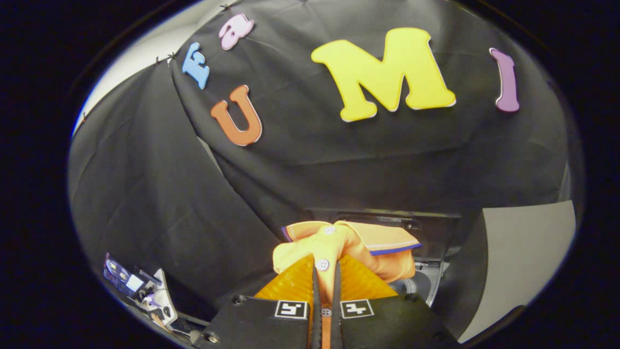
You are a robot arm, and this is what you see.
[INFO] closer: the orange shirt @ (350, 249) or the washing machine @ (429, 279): The orange shirt.
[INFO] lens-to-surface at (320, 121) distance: 57.2 cm.
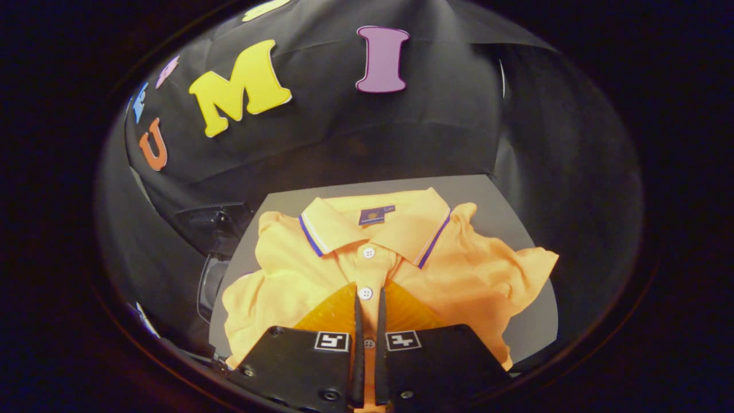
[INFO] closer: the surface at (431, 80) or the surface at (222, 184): The surface at (431, 80).
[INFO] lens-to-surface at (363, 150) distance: 57.7 cm.
